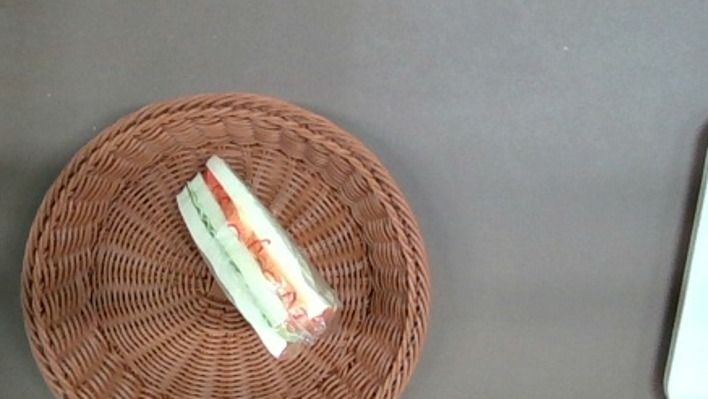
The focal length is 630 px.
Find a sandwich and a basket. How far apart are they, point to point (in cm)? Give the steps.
Sandwich: pixel (256, 257), depth ≈ 39.8 cm
Basket: pixel (117, 349), depth ≈ 50.1 cm
Gap in the image plane ≈ 14.5 cm
Depth gap = 50.1 - 39.8 = 10.3 cm
Distance = √(gap in the image plane² + depth gap²) = √(14.5² + 10.3²) = 17.8 cm
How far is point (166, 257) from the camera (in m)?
0.48
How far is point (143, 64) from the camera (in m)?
0.48
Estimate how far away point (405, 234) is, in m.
0.45
